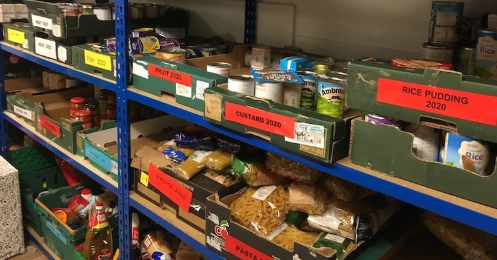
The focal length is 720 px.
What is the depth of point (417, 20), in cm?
224.0
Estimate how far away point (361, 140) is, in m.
1.73
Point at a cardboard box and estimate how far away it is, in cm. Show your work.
Position in the image: (280, 123)
Endpoints: (205, 102), (347, 142)
Size in the image = √((347 − 205)² + (142 − 102)²) = 148 px
Real size ≈ 37.6 cm
Depth = focal length × real size / size in the image = 720 × 37.6 / 148 = 182.9 cm
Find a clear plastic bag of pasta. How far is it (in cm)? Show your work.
Position in the image: (261, 208)
Endpoints: (232, 217), (286, 200)
Size in the image = √((286 − 232)² + (217 − 200)²) = 57 px
Real size ≈ 16.6 cm
Depth = focal length × real size / size in the image = 720 × 16.6 / 57 = 209.7 cm
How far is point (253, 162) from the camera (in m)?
2.19
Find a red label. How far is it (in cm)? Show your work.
Position in the image: (260, 119)
Endpoints: (224, 109), (294, 129)
Size in the image = √((294 − 224)² + (129 − 109)²) = 73 px
Real size ≈ 18.8 cm
Depth = focal length × real size / size in the image = 720 × 18.8 / 73 = 185.4 cm
